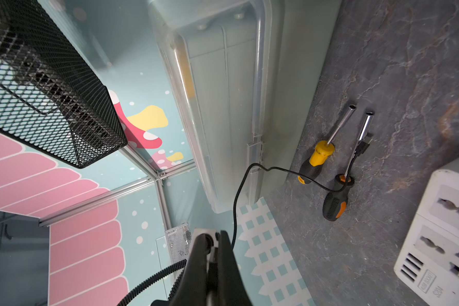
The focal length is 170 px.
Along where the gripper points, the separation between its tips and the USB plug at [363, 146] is 0.152 m.
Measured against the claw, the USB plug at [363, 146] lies right.
